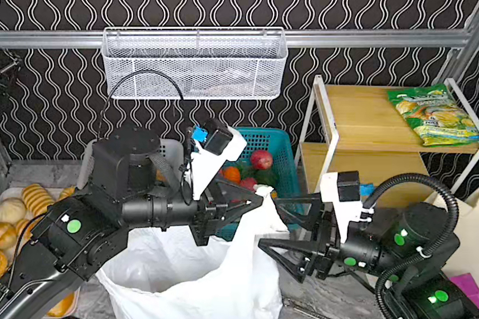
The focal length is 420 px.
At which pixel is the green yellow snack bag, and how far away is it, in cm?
(438, 119), 80.1 cm
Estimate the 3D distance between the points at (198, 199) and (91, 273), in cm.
15.3
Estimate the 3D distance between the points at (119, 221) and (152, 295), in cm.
26.2
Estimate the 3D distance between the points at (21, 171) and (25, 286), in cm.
89.0
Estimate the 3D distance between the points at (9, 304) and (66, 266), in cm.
6.6
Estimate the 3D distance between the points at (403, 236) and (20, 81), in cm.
95.3
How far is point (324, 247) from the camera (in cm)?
54.4
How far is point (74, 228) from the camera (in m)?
0.443
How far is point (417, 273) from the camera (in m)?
0.510
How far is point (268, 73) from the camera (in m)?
0.885
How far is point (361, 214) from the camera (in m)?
0.550
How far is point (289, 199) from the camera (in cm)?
62.6
